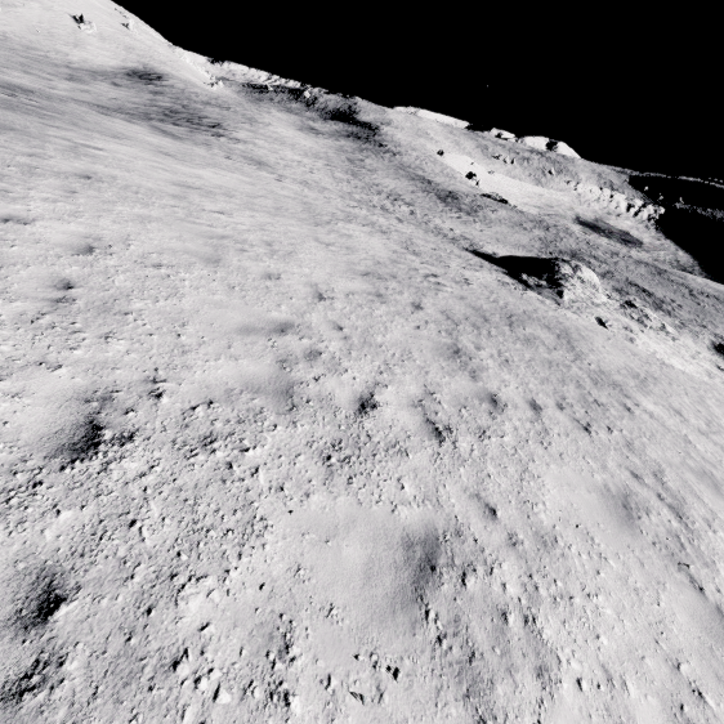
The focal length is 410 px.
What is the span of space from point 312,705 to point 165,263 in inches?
258

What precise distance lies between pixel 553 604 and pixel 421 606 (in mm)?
1529

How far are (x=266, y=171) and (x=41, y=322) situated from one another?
23.6m

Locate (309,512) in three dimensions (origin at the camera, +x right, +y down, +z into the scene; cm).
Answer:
(-48, 136, 370)

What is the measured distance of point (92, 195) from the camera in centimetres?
816

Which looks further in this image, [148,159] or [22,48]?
[22,48]

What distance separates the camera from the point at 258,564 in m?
3.07

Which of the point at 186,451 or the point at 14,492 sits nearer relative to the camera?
the point at 14,492

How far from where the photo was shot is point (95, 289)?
5323mm

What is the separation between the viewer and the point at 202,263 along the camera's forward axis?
7.57 metres

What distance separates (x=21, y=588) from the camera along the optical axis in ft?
7.65

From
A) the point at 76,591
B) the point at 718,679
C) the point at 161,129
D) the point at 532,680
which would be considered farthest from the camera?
the point at 161,129

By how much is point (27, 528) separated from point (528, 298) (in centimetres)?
2160

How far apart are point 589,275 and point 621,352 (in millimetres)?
13853

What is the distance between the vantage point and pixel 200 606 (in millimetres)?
2665

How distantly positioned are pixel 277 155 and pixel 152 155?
32.5 metres

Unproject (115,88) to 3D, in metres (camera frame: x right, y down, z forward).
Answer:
(-37.52, -41.56, 61.47)

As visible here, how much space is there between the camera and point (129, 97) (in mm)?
56018

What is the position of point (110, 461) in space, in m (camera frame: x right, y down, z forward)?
(-2.06, 0.82, 3.28)

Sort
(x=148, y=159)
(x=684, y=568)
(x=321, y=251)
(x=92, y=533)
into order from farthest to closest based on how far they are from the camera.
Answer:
(x=148, y=159) → (x=321, y=251) → (x=684, y=568) → (x=92, y=533)

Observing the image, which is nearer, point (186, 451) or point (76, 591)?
point (76, 591)

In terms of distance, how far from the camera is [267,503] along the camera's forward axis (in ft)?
11.8

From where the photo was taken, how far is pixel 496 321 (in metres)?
13.3
